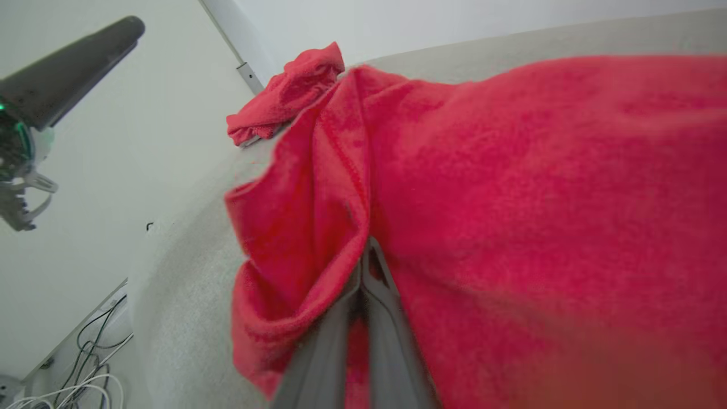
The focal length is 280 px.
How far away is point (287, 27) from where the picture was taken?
91.2 cm

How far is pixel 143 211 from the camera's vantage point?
88.8cm

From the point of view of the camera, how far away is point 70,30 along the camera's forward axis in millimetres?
672

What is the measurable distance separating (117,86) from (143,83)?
0.07m

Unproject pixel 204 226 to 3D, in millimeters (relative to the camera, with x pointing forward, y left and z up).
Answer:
(241, 136, -21)

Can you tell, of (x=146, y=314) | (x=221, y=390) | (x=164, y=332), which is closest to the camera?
(x=221, y=390)

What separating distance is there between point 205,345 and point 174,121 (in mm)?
966

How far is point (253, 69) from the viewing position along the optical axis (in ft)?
3.29

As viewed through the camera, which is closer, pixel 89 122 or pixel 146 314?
pixel 146 314

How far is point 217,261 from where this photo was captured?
198 millimetres

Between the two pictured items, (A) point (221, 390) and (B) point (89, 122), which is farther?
(B) point (89, 122)

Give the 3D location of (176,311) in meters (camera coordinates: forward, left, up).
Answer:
(0.186, 0.125, -0.074)

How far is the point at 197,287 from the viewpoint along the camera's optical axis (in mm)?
190

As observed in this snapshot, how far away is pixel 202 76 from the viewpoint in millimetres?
914

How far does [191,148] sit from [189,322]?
944 millimetres

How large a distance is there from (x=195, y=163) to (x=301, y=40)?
55.7cm

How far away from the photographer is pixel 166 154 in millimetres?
906
